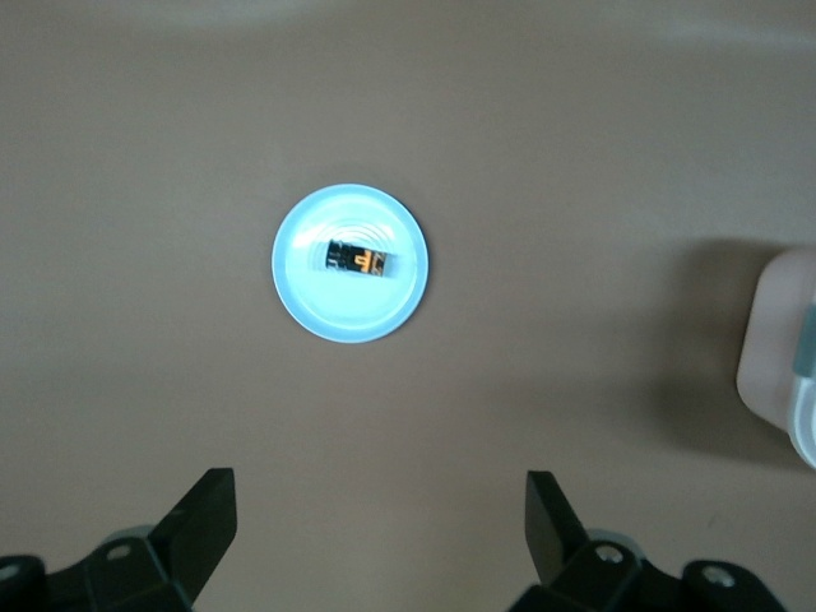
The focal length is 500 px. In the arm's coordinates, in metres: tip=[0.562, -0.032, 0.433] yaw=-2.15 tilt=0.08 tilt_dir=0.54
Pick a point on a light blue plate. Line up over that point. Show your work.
Light blue plate: at (341, 305)
Going straight down, the gripper lands at: (429, 342)
Error right in the picture ~ -0.106 m
Error up in the picture ~ 0.048 m
Picture right, in the arm's axes = (cos(yaw), sin(yaw)) = (cos(-2.15), sin(-2.15)) = (-0.547, -0.837)
Picture up, in the arm's axes = (-sin(yaw), cos(yaw)) = (0.837, -0.547)
Move = error right * picture right + error up * picture up = -0.106 * (-0.547, -0.837) + 0.048 * (0.837, -0.547) = (0.098, 0.062) m
Target = tip + move = (0.562, -0.032) + (0.098, 0.062) = (0.660, 0.030) m
Distance to move = sqrt(0.098**2 + 0.062**2) = 0.116 m
Lined up before moving (within 0.02 m)? 0.116 >= 0.02, so no
